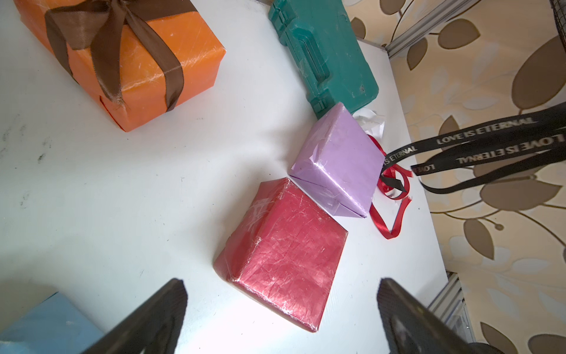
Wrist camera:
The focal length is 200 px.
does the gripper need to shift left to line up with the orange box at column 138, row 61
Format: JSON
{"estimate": true}
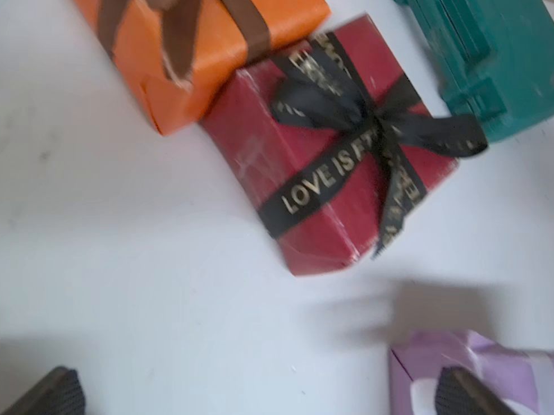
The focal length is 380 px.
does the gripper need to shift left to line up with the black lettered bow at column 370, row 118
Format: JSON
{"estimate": false}
